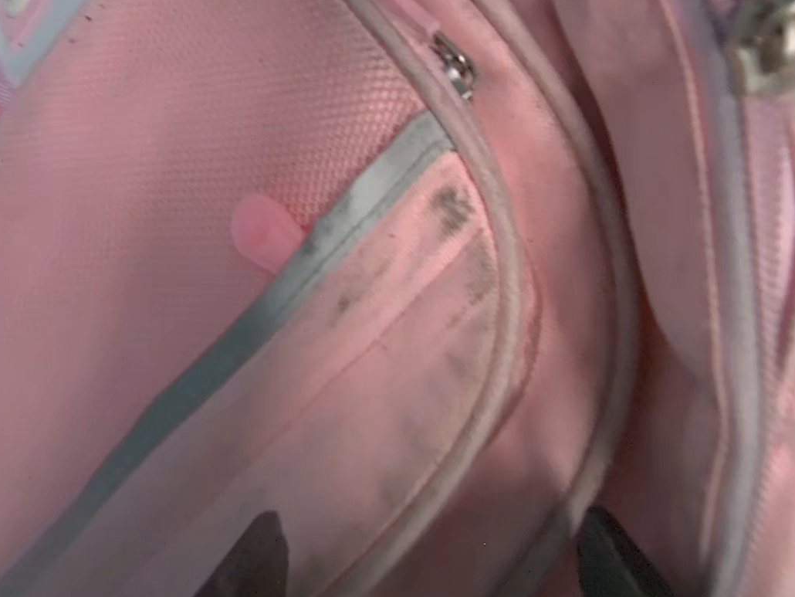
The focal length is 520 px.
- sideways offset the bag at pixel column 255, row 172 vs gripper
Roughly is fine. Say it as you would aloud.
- four centimetres left
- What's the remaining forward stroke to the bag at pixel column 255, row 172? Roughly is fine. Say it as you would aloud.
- five centimetres
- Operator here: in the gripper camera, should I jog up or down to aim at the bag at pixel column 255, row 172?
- up
